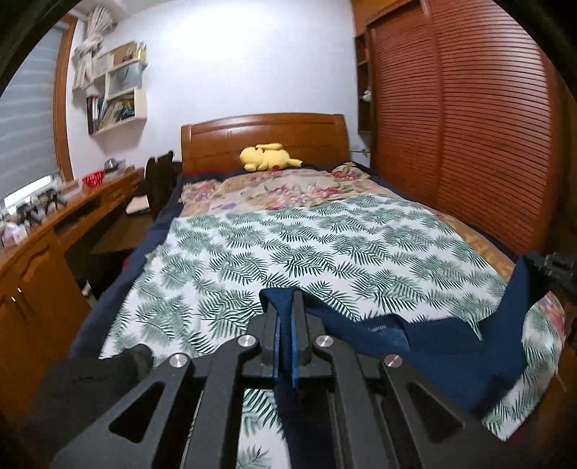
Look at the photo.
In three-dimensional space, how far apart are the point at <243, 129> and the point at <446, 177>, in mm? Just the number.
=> 1540
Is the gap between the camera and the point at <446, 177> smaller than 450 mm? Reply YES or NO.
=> NO
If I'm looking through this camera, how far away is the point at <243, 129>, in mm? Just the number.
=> 1667
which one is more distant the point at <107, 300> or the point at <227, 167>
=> point at <227, 167>
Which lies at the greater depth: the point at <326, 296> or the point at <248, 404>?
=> point at <326, 296>
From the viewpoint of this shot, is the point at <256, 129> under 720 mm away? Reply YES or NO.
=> NO
